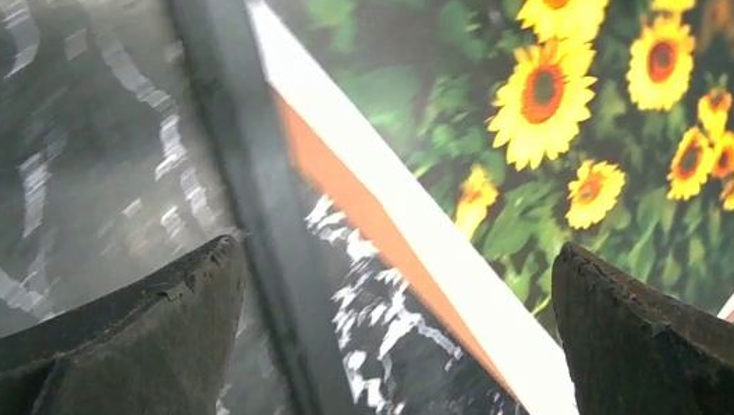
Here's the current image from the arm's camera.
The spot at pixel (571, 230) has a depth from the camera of 0.346 meters.
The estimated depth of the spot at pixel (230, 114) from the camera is 0.247 meters.
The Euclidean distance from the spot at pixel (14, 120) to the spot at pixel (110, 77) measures 0.035 meters.
